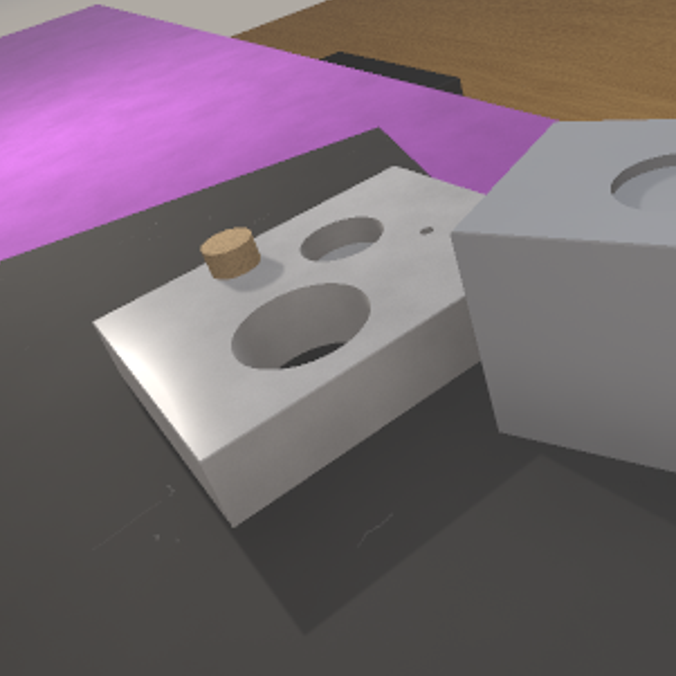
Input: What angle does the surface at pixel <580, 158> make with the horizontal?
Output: 0 degrees.
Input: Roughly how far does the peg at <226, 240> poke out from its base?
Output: 1.3 cm.
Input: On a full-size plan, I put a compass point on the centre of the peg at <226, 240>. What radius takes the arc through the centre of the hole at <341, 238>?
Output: 4.8 cm.
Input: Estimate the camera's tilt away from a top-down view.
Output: 58 degrees.
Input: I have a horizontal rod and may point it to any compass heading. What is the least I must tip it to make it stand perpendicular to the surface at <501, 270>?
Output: 0 degrees.
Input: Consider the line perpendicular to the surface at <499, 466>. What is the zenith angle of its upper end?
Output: 0 degrees.
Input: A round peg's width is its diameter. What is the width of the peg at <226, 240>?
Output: 2.3 cm.
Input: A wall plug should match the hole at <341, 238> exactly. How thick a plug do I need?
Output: 3.8 cm.
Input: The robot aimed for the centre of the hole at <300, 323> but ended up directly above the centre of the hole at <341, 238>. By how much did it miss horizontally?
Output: 6.4 cm.
